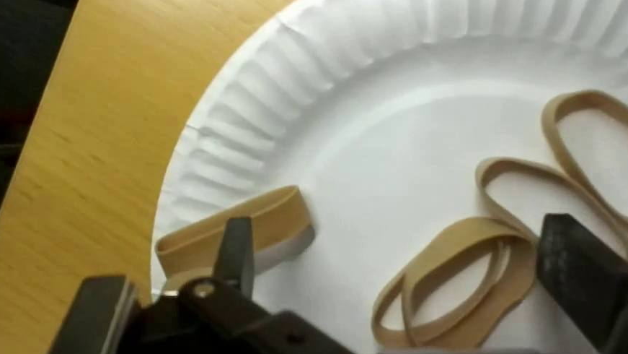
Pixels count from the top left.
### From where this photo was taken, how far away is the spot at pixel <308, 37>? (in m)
About 0.18 meters

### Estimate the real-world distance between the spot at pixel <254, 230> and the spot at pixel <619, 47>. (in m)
About 0.13 meters

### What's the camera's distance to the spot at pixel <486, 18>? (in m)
About 0.17 meters

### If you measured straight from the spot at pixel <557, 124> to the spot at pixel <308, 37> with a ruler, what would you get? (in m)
About 0.09 meters

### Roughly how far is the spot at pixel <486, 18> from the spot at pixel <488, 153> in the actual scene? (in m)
About 0.04 meters

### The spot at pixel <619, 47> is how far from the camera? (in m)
About 0.16 meters

